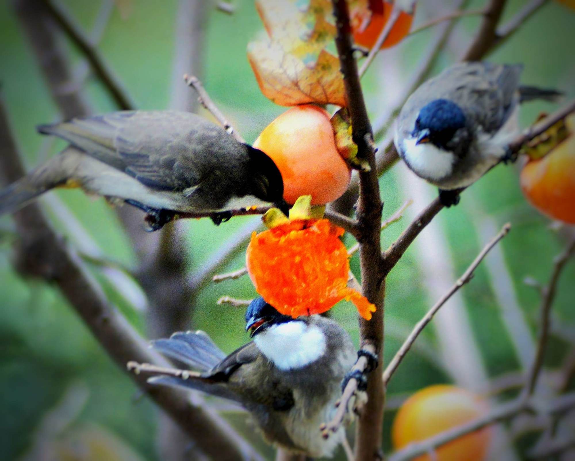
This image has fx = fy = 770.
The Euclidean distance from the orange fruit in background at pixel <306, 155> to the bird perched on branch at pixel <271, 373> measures 12 centimeters.
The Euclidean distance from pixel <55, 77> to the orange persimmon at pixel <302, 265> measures 20 centimeters.
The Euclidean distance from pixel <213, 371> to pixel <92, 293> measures 10 centimeters.
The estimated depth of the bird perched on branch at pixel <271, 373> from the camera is 42 centimeters.
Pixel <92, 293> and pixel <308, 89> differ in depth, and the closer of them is pixel <308, 89>.
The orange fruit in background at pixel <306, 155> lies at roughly 37 centimeters from the camera.
